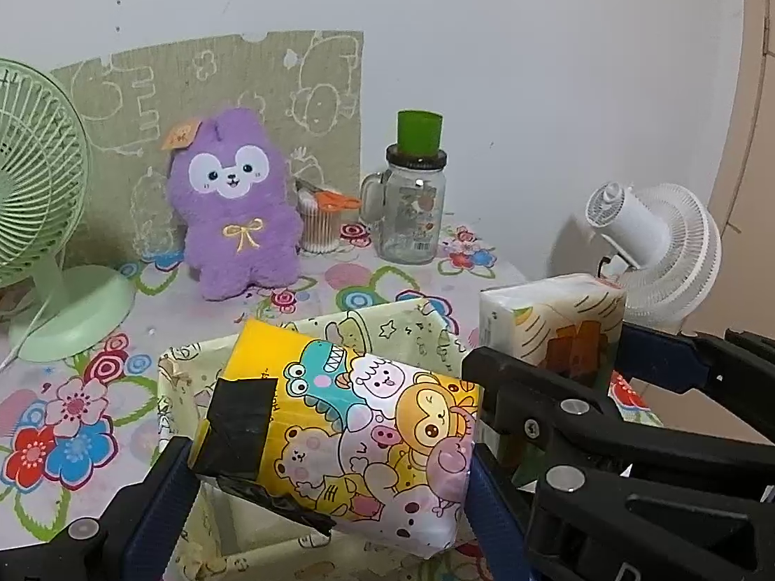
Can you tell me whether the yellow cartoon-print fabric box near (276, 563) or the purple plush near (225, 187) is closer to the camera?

The yellow cartoon-print fabric box.

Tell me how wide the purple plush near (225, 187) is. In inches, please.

4.8 inches.

